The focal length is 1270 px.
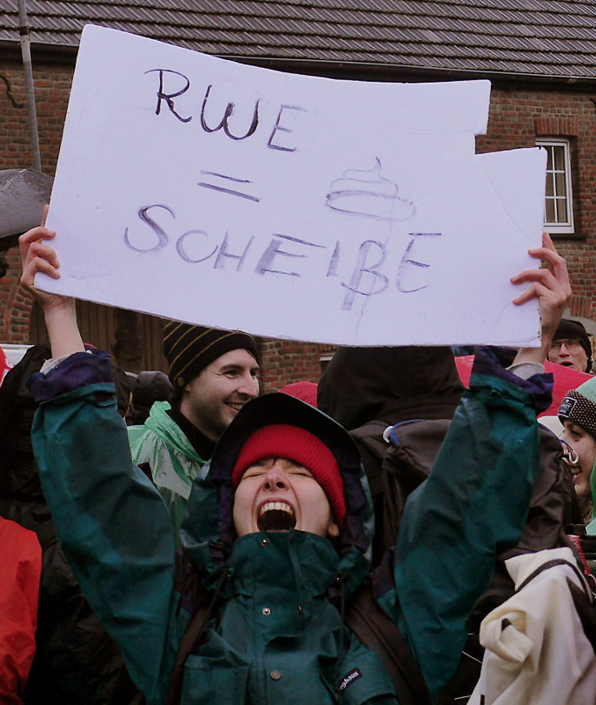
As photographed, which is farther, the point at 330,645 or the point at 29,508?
the point at 29,508

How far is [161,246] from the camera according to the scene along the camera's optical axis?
2.54 m

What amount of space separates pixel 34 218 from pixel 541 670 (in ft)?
7.60

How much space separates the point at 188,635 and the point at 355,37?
14.3 m

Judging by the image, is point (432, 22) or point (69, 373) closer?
point (69, 373)

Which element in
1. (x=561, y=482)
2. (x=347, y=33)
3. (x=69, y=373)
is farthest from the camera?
(x=347, y=33)

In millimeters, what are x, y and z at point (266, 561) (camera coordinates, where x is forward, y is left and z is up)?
(2539, 64, -419)

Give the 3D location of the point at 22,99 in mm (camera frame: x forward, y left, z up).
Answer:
(14284, 3108, 2849)

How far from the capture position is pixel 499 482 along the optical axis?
238cm

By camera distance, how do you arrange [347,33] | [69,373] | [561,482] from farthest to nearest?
[347,33], [561,482], [69,373]

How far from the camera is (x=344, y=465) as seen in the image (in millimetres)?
2696

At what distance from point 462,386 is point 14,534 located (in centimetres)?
127

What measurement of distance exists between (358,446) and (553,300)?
722mm

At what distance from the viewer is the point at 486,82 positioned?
2.73 meters

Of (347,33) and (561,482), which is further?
(347,33)

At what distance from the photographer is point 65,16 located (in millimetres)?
14468

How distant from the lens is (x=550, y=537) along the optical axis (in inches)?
118

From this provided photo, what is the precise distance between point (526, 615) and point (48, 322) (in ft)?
3.55

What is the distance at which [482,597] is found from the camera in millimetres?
2915

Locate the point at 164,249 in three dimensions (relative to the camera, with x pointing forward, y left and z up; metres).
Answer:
(2.54, 0.27, 0.21)

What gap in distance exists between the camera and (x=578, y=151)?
17.7 meters

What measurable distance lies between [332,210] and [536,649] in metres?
0.97

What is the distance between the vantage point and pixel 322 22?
52.2 feet
